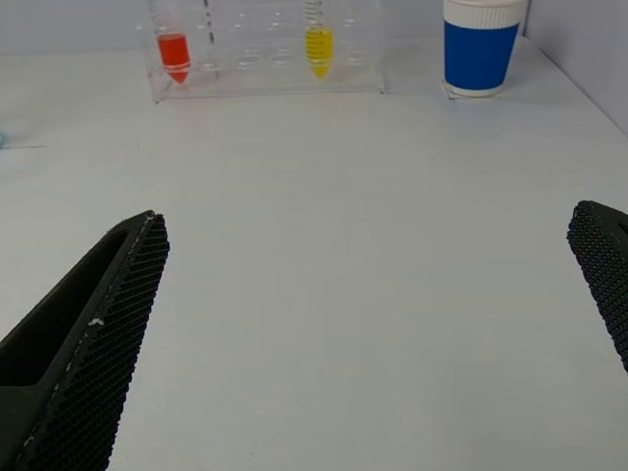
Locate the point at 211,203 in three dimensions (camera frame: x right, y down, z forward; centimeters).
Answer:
(-7.5, -2.3, 39.4)

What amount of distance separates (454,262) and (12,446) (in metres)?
0.288

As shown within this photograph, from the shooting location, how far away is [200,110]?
52.8 centimetres

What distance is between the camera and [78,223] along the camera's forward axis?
1.251ft

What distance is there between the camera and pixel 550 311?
0.289m

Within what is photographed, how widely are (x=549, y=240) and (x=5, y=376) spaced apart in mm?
327

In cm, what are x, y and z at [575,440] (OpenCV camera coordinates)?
(11.4, 8.9, 22.7)

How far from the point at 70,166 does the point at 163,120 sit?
0.339ft

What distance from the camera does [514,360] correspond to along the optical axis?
0.264 m

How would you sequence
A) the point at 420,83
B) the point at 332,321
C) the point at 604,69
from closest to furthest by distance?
the point at 332,321 → the point at 604,69 → the point at 420,83

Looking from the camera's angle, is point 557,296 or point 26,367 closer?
point 26,367

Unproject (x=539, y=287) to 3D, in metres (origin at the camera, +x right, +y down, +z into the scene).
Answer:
(0.131, 0.030, 0.305)

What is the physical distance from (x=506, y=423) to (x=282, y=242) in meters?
0.178

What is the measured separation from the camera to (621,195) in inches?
14.86

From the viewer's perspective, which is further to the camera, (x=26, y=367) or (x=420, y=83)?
(x=420, y=83)

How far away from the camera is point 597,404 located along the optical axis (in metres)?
0.241

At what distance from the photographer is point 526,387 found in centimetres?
25.0

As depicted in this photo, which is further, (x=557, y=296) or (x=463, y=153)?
(x=463, y=153)

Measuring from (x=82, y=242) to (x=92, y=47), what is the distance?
0.432 m

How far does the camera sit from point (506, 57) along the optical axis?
501mm

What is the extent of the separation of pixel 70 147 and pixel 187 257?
0.213 meters

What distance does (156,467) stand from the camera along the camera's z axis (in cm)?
22.9

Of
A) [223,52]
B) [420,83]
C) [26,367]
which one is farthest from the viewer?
[223,52]
